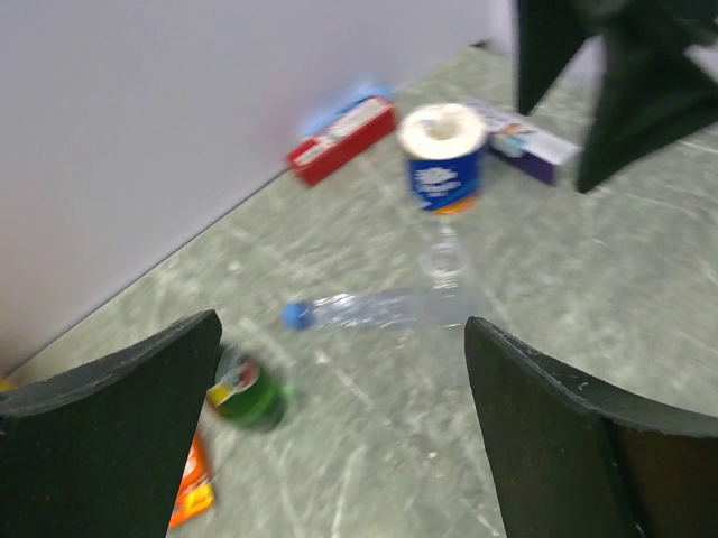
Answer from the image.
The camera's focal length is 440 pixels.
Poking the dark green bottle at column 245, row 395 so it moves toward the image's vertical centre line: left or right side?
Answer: Left
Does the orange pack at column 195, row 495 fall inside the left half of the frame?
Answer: Yes
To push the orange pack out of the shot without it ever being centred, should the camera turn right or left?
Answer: Right
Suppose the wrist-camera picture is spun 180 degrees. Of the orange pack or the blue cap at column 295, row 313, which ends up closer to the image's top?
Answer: The orange pack
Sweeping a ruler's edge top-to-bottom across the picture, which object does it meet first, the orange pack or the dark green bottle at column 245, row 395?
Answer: The dark green bottle
